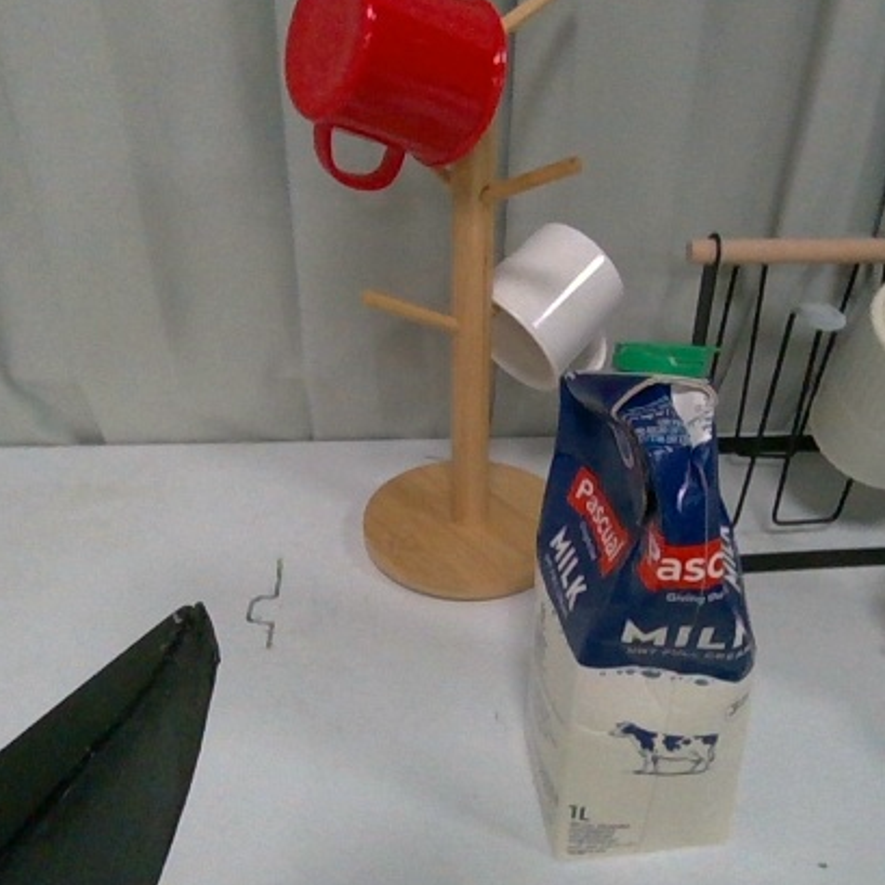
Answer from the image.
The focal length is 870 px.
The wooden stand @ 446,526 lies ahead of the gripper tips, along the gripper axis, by 13.2 in.
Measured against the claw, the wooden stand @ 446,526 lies left.
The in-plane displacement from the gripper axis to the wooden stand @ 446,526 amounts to 1.0 in left and 9.2 in down.
